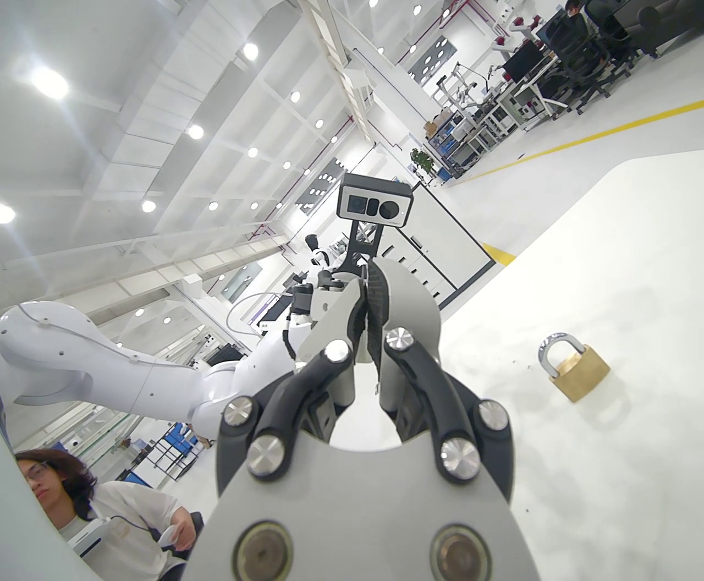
- the white table seen at (606, 248) distance from lens: 1.1 ft
- viewer distance to the surface at (457, 430): 0.2 ft
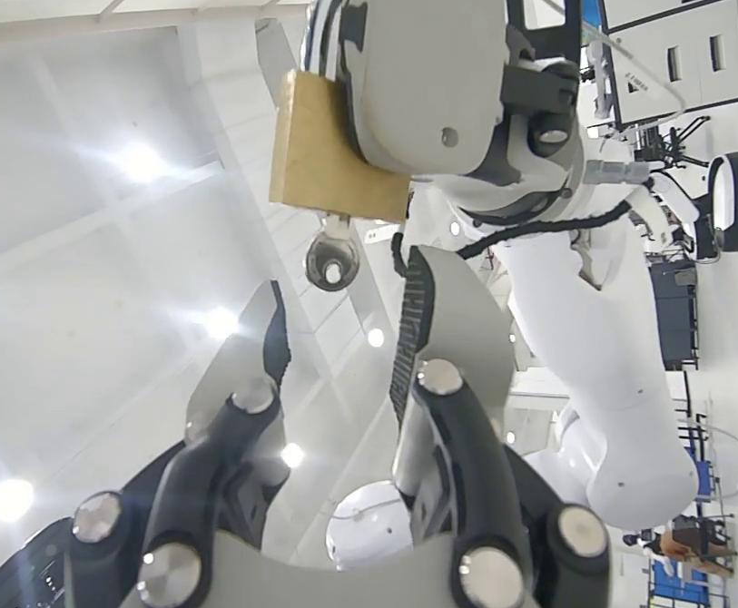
- the padlock seen at (316, 151) distance from lens: 0.3 ft
- viewer distance to the surface at (165, 71): 10.0 ft
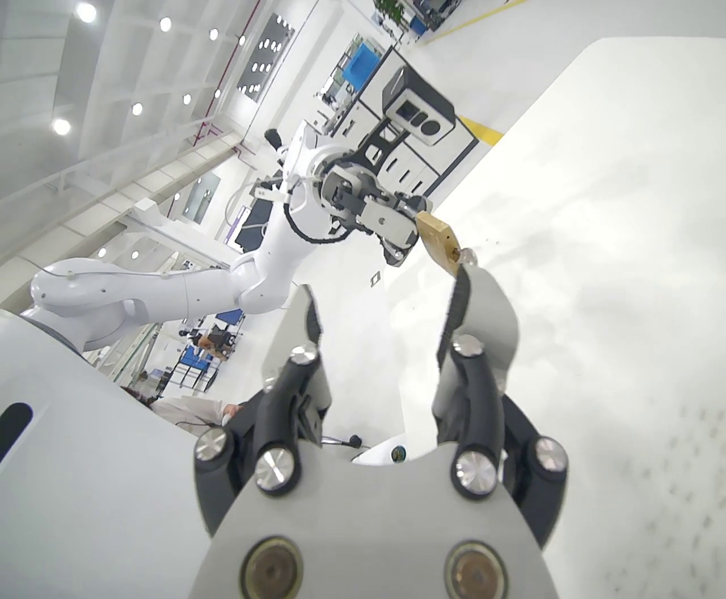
- the surface at (110, 136) distance from lens: 11.3 ft
- viewer distance to the surface at (159, 41): 10.6 ft
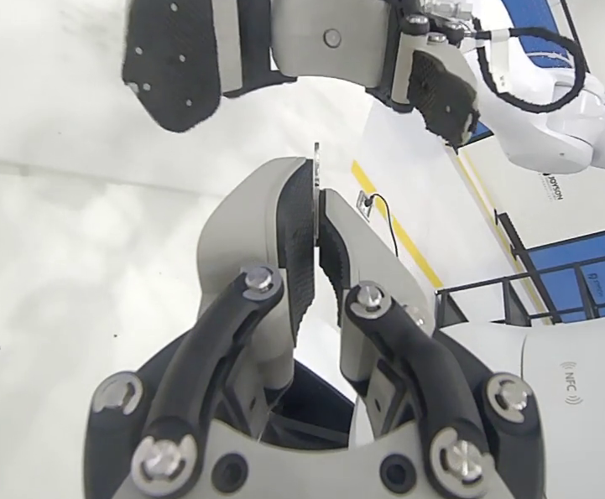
- the surface at (430, 148) distance from lens: 10.6 ft
- viewer distance to the surface at (549, 202): 12.3 ft
